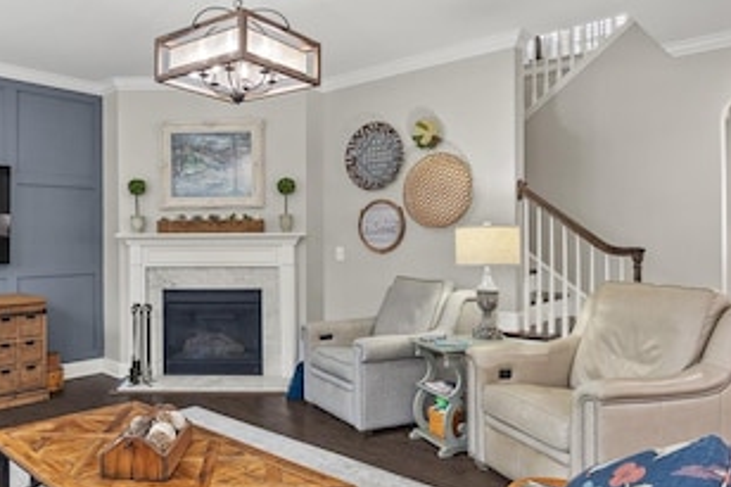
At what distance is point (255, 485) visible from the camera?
1786 millimetres

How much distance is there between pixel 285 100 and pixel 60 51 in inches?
70.9

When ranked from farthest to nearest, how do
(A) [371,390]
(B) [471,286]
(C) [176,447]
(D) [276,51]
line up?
(B) [471,286], (A) [371,390], (D) [276,51], (C) [176,447]

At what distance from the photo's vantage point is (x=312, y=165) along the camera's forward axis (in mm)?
5143

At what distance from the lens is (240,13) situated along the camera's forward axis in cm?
209

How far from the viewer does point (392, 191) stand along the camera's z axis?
4.96 metres

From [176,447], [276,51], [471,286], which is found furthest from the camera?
[471,286]

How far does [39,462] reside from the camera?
182 centimetres

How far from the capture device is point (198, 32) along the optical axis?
2218mm

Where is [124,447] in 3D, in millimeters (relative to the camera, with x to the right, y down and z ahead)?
(-741, 622, 1739)

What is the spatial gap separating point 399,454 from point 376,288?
6.21 feet

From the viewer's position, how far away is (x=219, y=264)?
191 inches

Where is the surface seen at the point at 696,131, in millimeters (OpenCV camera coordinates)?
(2276, -804, 4940)

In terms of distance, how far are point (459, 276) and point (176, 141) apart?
8.13 feet

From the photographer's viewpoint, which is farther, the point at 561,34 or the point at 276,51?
the point at 561,34

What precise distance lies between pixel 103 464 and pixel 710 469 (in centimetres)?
152

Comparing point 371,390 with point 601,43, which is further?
point 601,43

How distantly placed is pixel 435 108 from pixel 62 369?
351 centimetres

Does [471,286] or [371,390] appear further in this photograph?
[471,286]

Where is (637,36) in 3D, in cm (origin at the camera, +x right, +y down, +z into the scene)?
(199, -159, 518)

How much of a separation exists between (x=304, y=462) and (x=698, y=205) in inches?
139

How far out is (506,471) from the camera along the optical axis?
3057 millimetres

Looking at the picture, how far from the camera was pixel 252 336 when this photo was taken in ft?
16.3
